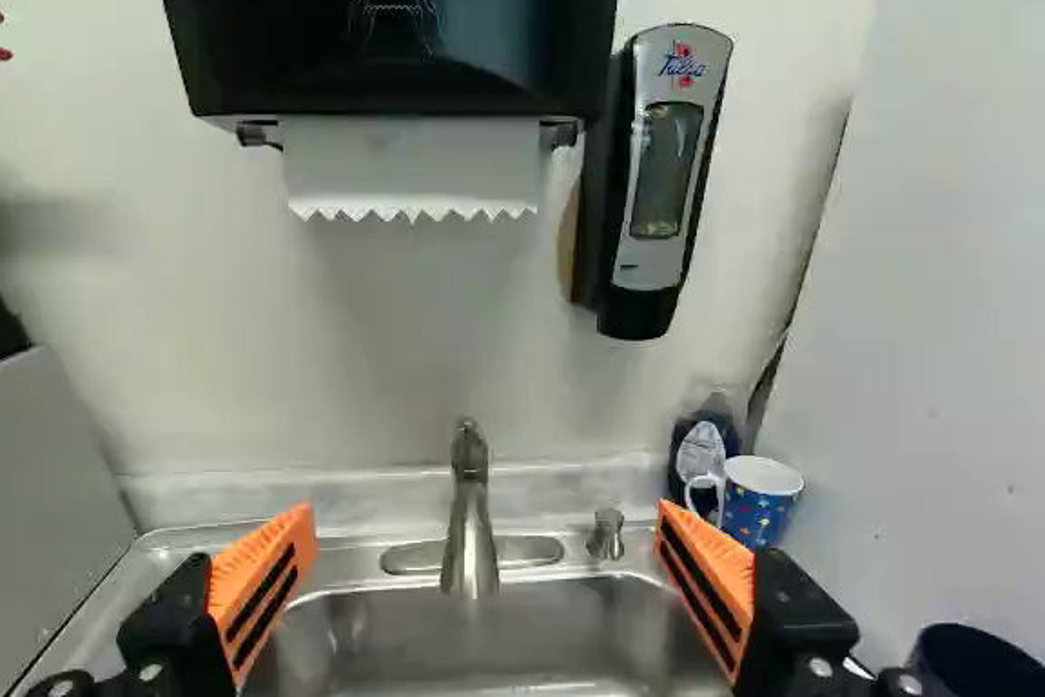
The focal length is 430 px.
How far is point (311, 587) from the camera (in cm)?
57.6
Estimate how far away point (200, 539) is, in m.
0.635
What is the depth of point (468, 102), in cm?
29.9
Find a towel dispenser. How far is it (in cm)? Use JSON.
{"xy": [285, 37], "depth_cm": 27.0}
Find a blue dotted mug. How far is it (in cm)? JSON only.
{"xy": [761, 487], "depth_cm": 53.3}
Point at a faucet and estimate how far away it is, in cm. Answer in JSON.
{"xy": [470, 549], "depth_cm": 36.4}
